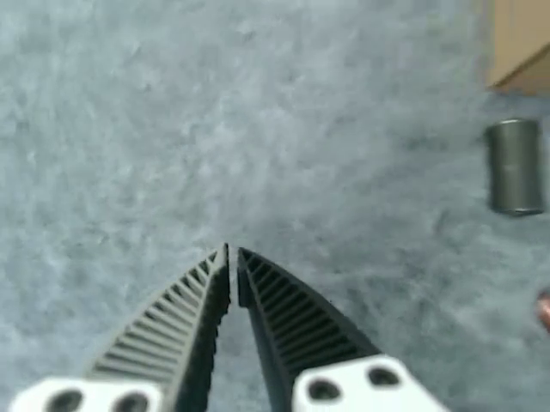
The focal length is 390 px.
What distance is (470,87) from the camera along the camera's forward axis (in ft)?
0.515

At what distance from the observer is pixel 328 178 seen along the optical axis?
15.5cm

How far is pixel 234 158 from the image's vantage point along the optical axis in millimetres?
157

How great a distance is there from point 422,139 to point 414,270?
0.170ft

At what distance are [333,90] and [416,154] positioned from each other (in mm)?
42

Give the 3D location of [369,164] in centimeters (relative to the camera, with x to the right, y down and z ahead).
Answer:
(4.0, -1.6, 15.5)

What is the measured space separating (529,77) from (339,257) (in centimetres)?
9.8

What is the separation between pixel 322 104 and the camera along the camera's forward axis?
158 mm

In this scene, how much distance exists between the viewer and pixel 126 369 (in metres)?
0.080

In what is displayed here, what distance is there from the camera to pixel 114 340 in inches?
3.43

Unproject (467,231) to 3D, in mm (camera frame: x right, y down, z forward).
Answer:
(77, 10, 152)

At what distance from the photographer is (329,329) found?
0.293 feet

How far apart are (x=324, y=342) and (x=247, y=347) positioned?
6.6cm

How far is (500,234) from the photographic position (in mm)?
152
